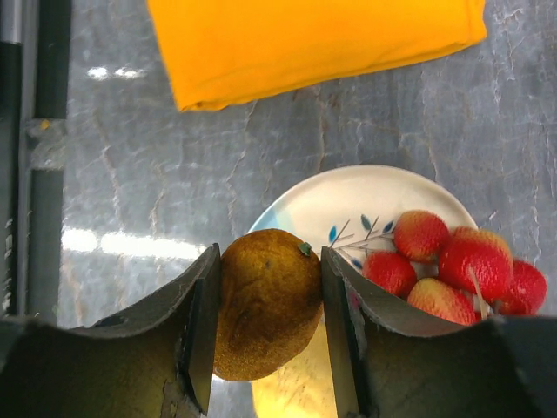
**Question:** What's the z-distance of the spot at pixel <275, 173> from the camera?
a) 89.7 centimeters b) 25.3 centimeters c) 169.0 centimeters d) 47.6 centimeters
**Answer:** b

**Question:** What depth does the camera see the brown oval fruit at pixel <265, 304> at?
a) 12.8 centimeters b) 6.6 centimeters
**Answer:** a

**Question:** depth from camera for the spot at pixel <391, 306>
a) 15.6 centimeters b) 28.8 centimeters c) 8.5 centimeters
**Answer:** c

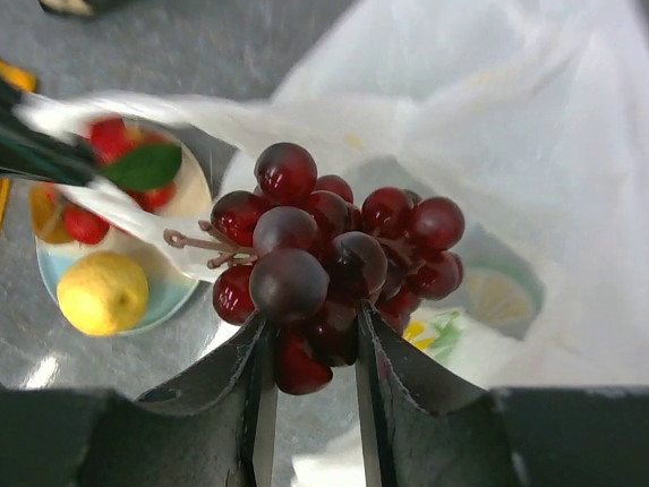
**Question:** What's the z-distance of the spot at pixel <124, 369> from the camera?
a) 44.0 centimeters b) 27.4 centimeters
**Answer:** a

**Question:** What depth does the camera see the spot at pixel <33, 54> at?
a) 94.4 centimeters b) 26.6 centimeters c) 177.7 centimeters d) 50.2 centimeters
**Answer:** d

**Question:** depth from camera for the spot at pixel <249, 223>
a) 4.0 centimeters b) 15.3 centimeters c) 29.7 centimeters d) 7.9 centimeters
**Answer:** b

